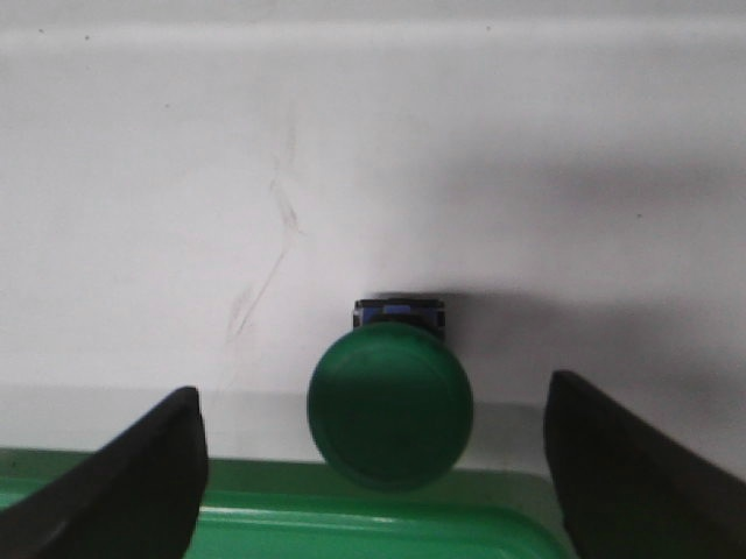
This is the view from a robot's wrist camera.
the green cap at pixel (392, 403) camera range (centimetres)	13.2
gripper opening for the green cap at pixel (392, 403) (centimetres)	3.9
